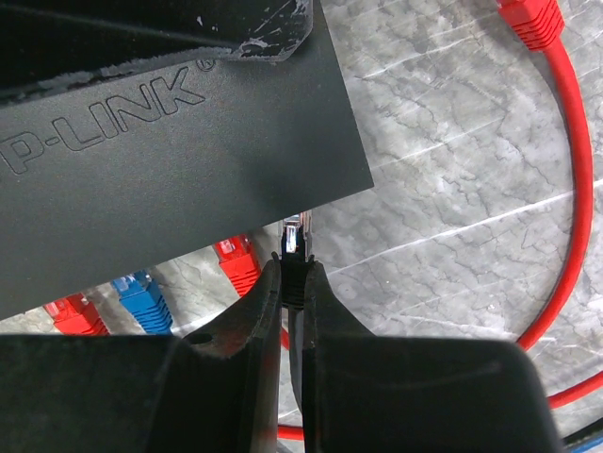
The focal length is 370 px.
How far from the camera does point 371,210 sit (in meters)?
0.155

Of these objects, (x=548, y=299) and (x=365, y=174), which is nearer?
(x=365, y=174)

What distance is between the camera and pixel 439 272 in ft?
0.561

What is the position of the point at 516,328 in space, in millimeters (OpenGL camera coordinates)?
(108, -54, -190)

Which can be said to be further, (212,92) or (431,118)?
(431,118)

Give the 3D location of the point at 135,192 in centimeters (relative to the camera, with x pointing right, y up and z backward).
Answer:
(-5.6, 1.0, -11.9)

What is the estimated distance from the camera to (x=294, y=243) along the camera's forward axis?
13.6 cm

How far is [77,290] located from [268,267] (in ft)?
0.225

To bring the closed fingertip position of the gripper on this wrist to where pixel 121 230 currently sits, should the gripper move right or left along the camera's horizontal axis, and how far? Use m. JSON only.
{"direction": "left", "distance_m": 0.057}

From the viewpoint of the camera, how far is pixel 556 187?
157 mm

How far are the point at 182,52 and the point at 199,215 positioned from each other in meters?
0.063

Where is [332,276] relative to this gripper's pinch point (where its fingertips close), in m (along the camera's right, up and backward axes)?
(0.016, -0.005, -0.018)

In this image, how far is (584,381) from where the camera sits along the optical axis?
0.689 feet

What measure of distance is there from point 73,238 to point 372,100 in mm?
115

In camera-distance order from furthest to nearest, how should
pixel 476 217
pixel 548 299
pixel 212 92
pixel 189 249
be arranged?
pixel 548 299, pixel 476 217, pixel 189 249, pixel 212 92

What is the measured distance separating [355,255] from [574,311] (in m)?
0.122

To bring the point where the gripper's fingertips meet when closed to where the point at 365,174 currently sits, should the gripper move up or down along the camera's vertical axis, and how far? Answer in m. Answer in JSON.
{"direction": "up", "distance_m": 0.035}

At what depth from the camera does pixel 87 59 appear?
0.056 m

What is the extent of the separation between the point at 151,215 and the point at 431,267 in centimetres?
12.1

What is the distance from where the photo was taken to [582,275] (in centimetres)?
17.8

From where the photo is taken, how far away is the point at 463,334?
0.188 m

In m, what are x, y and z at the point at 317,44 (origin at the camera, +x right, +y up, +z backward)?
(0.002, 0.051, -0.105)

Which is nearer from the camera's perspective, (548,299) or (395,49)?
(395,49)

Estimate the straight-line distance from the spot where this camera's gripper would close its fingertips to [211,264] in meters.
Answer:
0.038

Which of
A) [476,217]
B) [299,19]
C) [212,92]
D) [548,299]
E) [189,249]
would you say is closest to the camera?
[299,19]

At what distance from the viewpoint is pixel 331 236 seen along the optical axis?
15.9 centimetres
